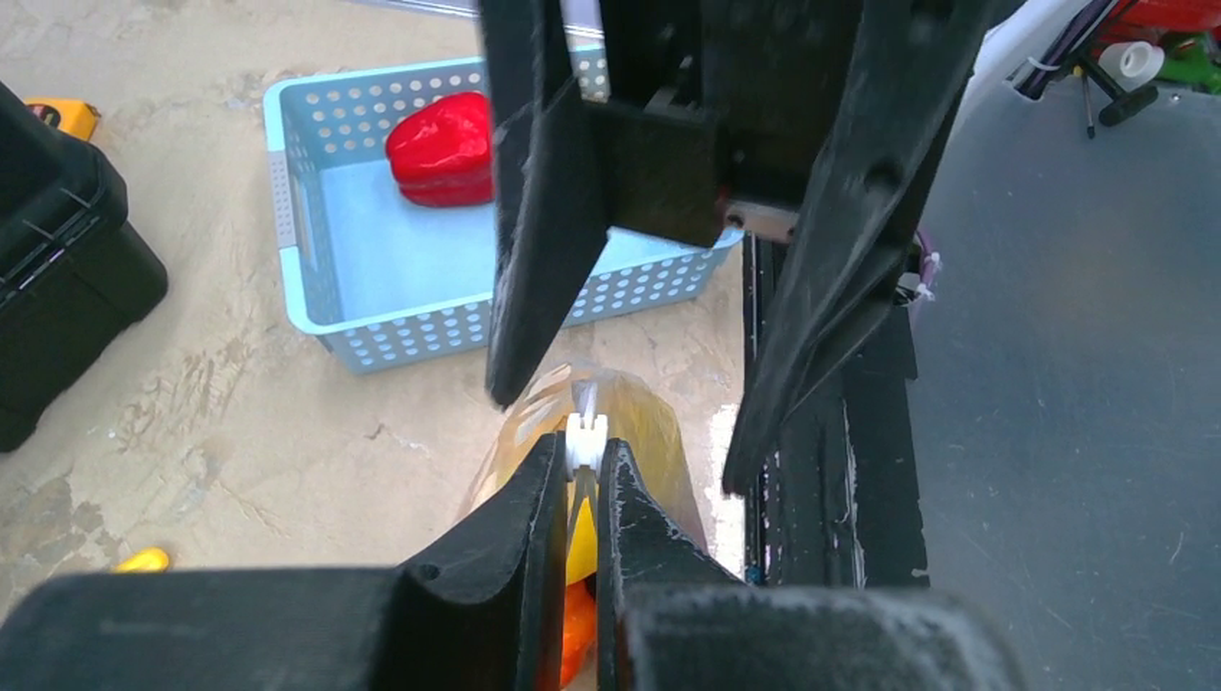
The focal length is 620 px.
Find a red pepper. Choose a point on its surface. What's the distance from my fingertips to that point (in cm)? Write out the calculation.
Where the fingertips would meet: pixel (587, 451), depth ≈ 14.8 cm
Red pepper: pixel (438, 144), depth ≈ 45.9 cm
Forward = object depth − fingertip depth = 45.9 − 14.8 = 31.1 cm
Right of the fingertips ≈ -12.6 cm
Down from the fingertips ≈ -17.5 cm
Straight-line distance = √(forward² + right² + down²) = √(31.1² + (-12.6)² + (-17.5)²) = 37.8 cm
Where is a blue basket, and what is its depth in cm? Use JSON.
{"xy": [388, 262], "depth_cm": 47.4}
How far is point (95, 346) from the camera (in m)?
0.409
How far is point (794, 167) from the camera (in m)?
0.172
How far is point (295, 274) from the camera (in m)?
0.370
